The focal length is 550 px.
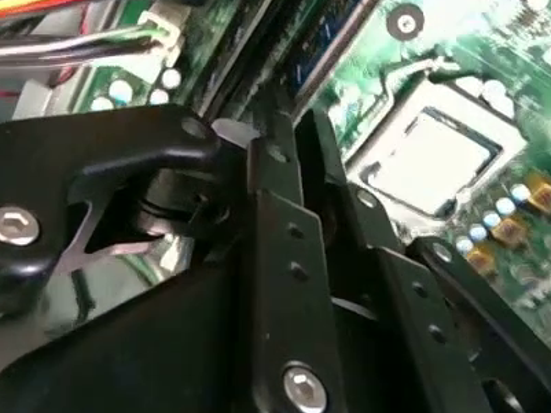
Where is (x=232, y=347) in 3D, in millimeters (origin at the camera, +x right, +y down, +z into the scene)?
(-6, 19, 76)

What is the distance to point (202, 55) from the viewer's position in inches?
6.83

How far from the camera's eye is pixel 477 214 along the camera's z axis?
0.694 ft

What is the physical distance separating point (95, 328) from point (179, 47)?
11.1cm

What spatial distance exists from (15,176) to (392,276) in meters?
0.065

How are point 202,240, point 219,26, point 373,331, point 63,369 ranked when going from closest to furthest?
point 63,369 < point 373,331 < point 202,240 < point 219,26

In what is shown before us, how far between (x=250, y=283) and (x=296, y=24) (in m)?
0.111

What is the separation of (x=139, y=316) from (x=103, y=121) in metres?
0.045

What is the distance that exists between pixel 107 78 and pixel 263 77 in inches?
2.12

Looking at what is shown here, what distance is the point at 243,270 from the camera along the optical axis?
8.8 cm

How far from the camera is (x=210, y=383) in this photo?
70 mm

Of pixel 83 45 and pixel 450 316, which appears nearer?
pixel 450 316

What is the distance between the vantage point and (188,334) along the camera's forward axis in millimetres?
75

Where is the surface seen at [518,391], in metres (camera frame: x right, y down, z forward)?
(0.043, 0.033, 0.102)

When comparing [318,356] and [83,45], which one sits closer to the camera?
[318,356]

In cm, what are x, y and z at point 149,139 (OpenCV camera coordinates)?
(-2.5, -1.3, 10.5)

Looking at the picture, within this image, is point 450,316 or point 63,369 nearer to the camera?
point 63,369

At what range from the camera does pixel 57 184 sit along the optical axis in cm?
8.2

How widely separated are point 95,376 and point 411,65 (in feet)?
0.488

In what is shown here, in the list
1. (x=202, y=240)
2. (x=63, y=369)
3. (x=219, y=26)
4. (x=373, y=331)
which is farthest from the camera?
(x=219, y=26)

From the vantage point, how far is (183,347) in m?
0.072

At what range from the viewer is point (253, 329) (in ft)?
0.236

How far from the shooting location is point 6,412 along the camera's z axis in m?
0.055
